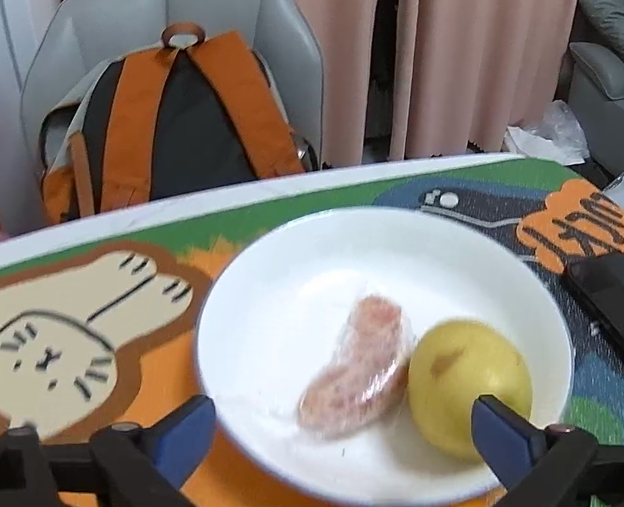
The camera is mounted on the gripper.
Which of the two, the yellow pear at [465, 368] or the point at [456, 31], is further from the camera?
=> The point at [456, 31].
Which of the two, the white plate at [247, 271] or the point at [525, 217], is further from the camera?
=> The point at [525, 217].
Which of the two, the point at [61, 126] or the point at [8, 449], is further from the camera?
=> The point at [61, 126].
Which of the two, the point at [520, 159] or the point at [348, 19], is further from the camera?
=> The point at [348, 19].
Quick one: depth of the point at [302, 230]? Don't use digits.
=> Thirty-two centimetres.
